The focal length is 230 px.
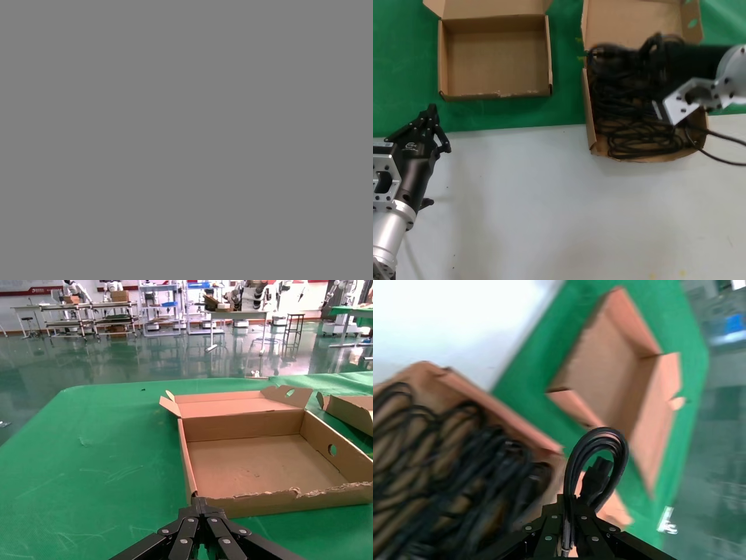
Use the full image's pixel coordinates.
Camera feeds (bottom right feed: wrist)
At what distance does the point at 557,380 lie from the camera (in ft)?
1.16

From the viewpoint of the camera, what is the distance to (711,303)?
3.33 m

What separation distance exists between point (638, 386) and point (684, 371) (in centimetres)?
32.3

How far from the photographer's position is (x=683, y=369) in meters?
0.71

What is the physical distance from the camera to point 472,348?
304 mm

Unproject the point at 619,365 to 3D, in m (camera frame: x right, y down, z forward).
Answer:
(0.127, -0.120, 0.496)

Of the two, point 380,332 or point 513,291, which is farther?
point 513,291

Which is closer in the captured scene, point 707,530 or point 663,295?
point 663,295

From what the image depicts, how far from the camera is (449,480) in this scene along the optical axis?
25.9 cm

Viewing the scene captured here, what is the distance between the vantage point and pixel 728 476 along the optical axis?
357.6 centimetres

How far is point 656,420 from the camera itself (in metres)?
0.59

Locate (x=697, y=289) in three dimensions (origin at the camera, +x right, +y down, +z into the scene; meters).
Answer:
(1.835, -1.765, 3.031)

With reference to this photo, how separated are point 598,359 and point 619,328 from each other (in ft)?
0.35

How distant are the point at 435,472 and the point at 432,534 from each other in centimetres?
6.7

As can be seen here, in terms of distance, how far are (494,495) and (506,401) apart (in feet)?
0.42

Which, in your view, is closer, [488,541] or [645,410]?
[488,541]

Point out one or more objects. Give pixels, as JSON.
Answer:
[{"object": "looped cord", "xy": [597, 456]}]

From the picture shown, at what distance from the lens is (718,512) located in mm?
3292
